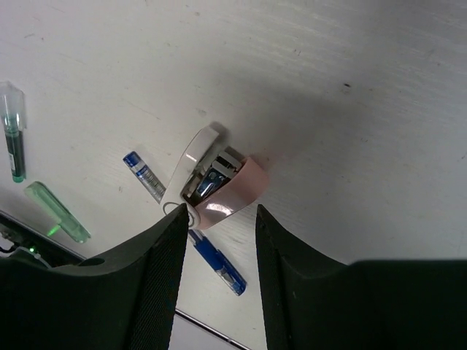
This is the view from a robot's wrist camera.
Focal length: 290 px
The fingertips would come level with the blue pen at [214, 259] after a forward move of 1.2cm.
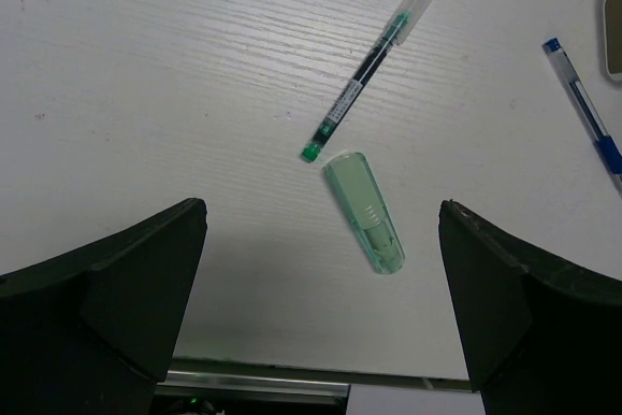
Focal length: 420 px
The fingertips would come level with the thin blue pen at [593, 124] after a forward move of 13.7cm.
